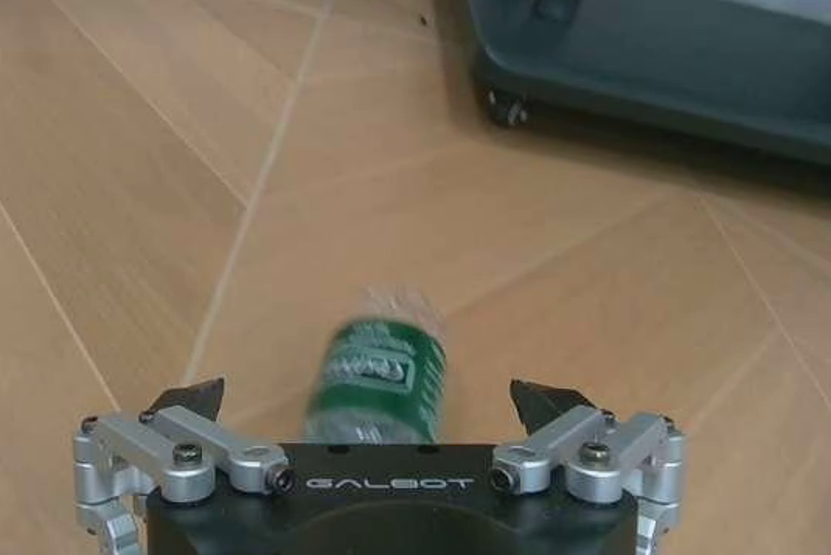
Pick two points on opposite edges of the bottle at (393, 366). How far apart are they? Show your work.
Physical size ≈ 5.6 cm
Endpoints: (322, 366), (445, 366)
Size in pixels = 445 - 322 = 123 px
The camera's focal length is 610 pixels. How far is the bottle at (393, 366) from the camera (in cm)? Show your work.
Depth = focal length * physical size / size in pixels = 610 * 5.6 / 123 = 27.8 cm
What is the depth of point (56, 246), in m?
0.36
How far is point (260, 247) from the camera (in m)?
0.39
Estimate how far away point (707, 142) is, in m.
0.67
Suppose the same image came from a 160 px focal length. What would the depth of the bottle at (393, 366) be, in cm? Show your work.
Depth = focal length * physical size / size in pixels = 160 * 5.6 / 123 = 7.3 cm
